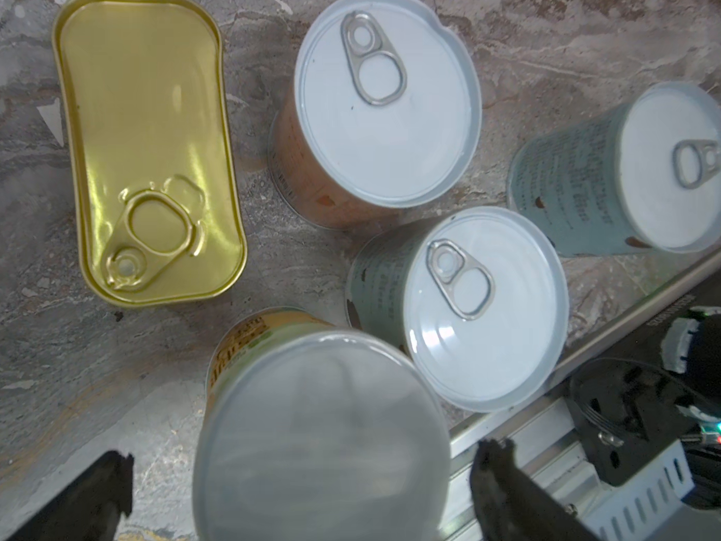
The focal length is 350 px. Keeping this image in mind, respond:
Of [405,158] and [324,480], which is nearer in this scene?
[324,480]

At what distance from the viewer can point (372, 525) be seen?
0.10 meters

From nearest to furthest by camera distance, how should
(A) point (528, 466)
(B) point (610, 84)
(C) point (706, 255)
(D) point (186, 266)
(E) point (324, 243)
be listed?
(D) point (186, 266) < (E) point (324, 243) < (A) point (528, 466) < (B) point (610, 84) < (C) point (706, 255)

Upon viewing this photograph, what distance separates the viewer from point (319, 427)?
0.09 meters

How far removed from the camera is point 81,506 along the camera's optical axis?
0.07m

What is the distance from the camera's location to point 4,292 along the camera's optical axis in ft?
0.42

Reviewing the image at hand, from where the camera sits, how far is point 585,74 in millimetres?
258

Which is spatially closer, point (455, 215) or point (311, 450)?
point (311, 450)

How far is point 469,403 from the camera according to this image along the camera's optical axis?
0.478 feet

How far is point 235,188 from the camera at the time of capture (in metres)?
0.12

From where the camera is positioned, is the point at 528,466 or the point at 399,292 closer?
the point at 399,292

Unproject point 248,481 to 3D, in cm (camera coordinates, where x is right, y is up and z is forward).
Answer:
(-2.9, -5.1, 8.7)

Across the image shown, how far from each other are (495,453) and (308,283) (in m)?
0.11

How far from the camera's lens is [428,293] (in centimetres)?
14.0

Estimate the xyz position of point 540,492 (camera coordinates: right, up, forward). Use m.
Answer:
(0.038, -0.045, 0.084)

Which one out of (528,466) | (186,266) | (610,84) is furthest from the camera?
(610,84)

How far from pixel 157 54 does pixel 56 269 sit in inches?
3.89

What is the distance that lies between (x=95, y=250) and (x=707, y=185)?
27.0 centimetres

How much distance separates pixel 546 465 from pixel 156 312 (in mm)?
246

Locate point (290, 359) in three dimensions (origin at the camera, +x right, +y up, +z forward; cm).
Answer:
(-2.0, -2.3, 9.5)

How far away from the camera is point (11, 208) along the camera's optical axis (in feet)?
0.42

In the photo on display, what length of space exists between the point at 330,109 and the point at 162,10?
67mm

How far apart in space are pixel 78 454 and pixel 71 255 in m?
0.08
